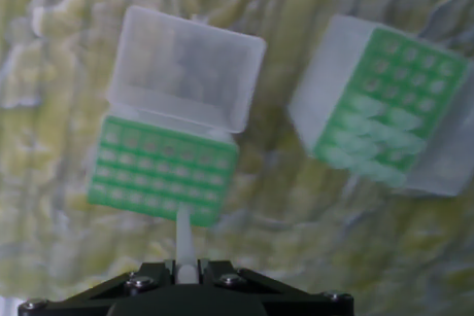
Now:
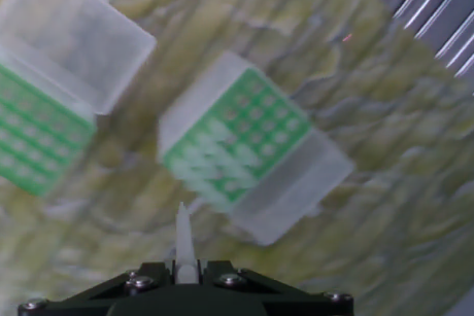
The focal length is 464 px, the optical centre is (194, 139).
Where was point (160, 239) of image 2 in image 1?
[328, 223]
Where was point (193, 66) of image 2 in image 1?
[303, 44]
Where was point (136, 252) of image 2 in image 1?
[307, 242]
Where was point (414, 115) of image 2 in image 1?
out of view
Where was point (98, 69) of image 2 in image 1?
[212, 84]
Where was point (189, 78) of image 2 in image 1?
[303, 58]
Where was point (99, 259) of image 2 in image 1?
[275, 260]
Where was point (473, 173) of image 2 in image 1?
out of view
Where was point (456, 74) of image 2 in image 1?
out of view
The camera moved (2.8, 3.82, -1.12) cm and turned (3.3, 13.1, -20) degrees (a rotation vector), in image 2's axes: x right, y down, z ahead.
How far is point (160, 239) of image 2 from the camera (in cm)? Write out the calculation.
In image 1: (328, 223)
Lens distortion: small
Corrected for the turn = (328, 223) rotated by (-3.3, -13.1, 20) degrees = (181, 270)
Shift in y = 270 - 239 = 31 px
Pixels from centre = 270 - 139 = 131 px
Depth = (focal length * move down - pixels from centre * move ahead) / shift = (464 * 3.82 - 131 * (-1.12)) / 31 = (1772.48 - (-146.72)) / 31 = 1919.2 / 31 = 61.9 cm
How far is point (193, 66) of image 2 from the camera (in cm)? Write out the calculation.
In image 1: (303, 44)
Lens distortion: small
Corrected for the turn = (303, 44) rotated by (-3.3, -13.1, 20) degrees = (217, 97)
Shift in y = 97 - 66 = 31 px
Pixels from centre = 97 - 139 = -42 px
Depth = (focal length * move down - pixels from centre * move ahead) / shift = (464 * 3.82 - (-42) * (-1.12)) / 31 = (1772.48 - 47.04) / 31 = 1725.44 / 31 = 55.7 cm
